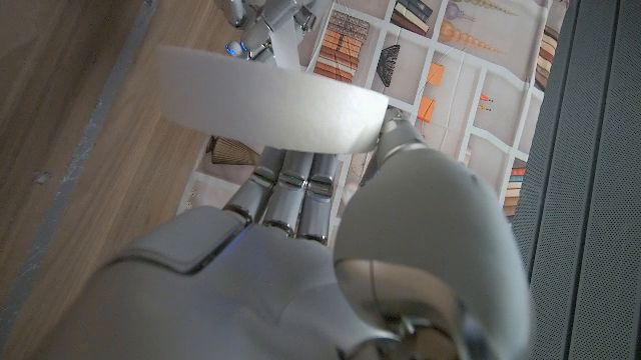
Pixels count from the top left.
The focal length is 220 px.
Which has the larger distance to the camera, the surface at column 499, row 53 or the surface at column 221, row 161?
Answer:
The surface at column 499, row 53
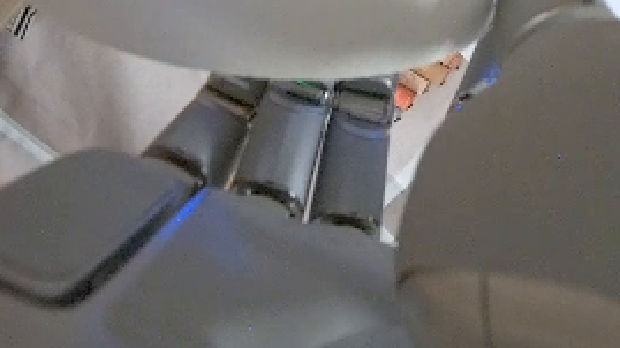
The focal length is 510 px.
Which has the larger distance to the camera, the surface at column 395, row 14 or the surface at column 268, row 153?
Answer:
The surface at column 268, row 153
